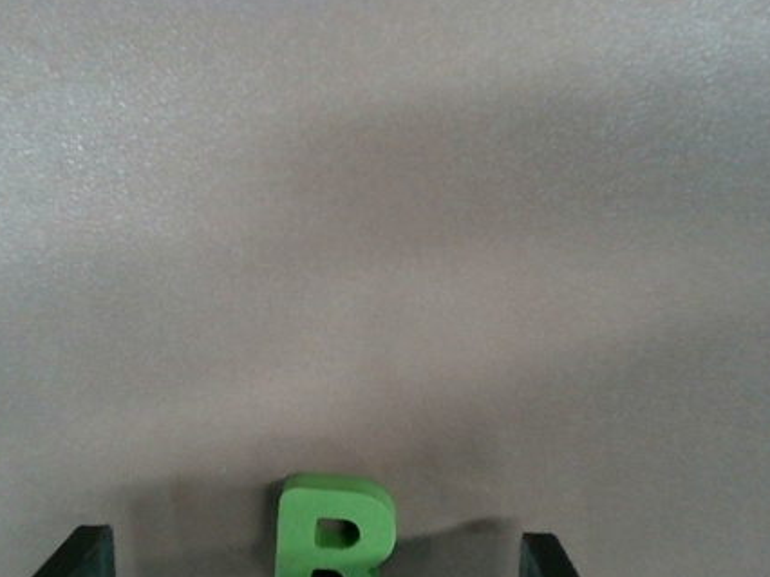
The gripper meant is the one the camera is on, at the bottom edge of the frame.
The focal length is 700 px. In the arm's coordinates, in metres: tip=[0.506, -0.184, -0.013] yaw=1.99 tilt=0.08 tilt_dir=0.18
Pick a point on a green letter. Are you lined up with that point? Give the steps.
Green letter: at (338, 520)
Spot straight below the gripper: (317, 565)
Offset right in the image ≈ 0.006 m
Offset up in the image ≈ 0.016 m
Image right, in the arm's axes = (cos(yaw), sin(yaw)) = (cos(1.99), sin(1.99)) = (-0.407, 0.913)
Image up, in the arm's axes = (-sin(yaw), cos(yaw)) = (-0.913, -0.407)
Move = offset right × image right + offset up × image up = 0.006 × (-0.407, 0.913) + 0.016 × (-0.913, -0.407) = (-0.017, -0.001) m
Target = tip + move = (0.506, -0.184) + (-0.017, -0.001) = (0.489, -0.185) m
Length of the move = √((-0.017)² + (-0.001)²) = 0.017 m
Lined up (within 0.02 m)? 0.017 < 0.02, so yes
